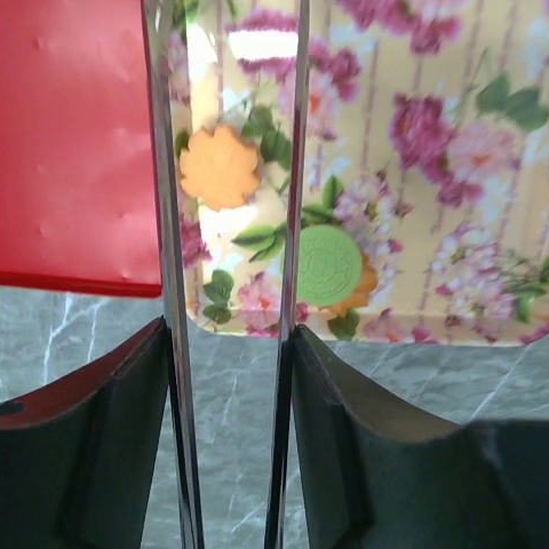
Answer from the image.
Were the green cookie located at (331, 257) moved across to the gripper's other side, would it appear right of the gripper in the image?
No.
In this photo, which edge of the orange cookie located at (219, 165) faces toward the green cookie located at (331, 257): left or right?
Right.
With y measured downward from the top of the image, whose center has the lower y number, the orange cookie located at (219, 165) or the green cookie located at (331, 257)?
The orange cookie.
